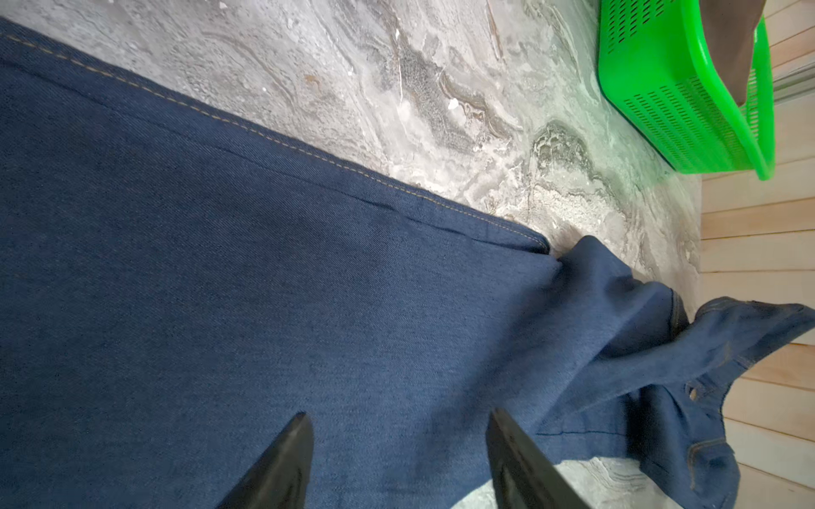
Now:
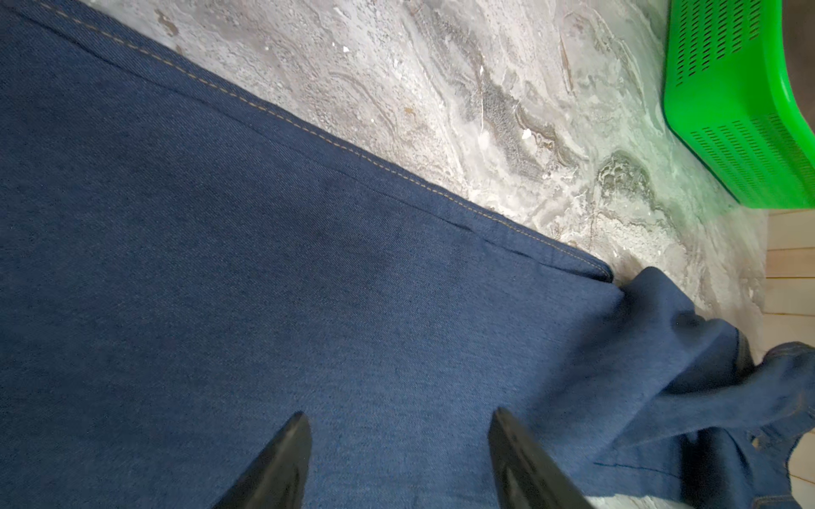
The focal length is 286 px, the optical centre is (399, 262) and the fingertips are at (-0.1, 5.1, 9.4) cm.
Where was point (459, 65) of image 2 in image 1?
[370, 27]
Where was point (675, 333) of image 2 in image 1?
[607, 299]
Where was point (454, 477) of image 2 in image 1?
[386, 471]
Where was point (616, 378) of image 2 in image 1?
[549, 349]
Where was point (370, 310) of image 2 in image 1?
[273, 304]
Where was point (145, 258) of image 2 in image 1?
out of view
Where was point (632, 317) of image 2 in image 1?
[567, 287]
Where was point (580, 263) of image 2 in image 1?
[516, 237]
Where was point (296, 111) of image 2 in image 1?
[159, 78]
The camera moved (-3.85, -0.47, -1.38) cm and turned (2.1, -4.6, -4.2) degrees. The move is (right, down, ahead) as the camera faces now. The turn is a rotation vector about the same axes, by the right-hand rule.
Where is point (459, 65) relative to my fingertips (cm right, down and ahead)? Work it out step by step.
Same point in image 1: (370, 27)
Lens distortion: small
Without the rotation = (370, 27) rotated by (-2.1, 4.6, 4.2) degrees = (410, 44)
Parallax in x = 410 − 459 = -49 px
Pixels from centre = 410 − 399 = 11 px
Depth = (focal length × move right − pixels from centre × move ahead) / parallax = (286 × (-3.85) − 11 × (-1.38)) / (-49) = (-1101.1 − (-15.18)) / (-49) = -1085.92 / (-49) = 22.2 cm
Right of the camera ≈ 4.7 cm
Down from the camera ≈ -14.4 cm
From the fingertips = (right, down, depth) − fingertips = (4.7, -14.4, 22.2) − (-0.1, 5.1, 9.4) = (4.8, -19.5, 12.8) cm
Between the fingers? no
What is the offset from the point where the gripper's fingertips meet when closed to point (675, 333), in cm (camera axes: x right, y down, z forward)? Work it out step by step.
Same point in image 1: (607, 299)
Lens distortion: small
Without the rotation = (607, 299) rotated by (-2.1, 4.6, 4.2) degrees = (642, 330)
Parallax in x = 642 − 675 = -33 px
Pixels from centre = 642 − 399 = 243 px
Depth = (focal length × move right − pixels from centre × move ahead) / parallax = (286 × (-3.85) − 243 × (-1.38)) / (-33) = (-1101.1 − (-335.34)) / (-33) = -765.76 / (-33) = 23.2 cm
Right of the camera ≈ 22.5 cm
Down from the camera ≈ 5.4 cm
From the fingertips = (right, down, depth) − fingertips = (22.5, 5.4, 23.2) − (-0.1, 5.1, 9.4) = (22.6, 0.3, 13.8) cm
Between the fingers? no
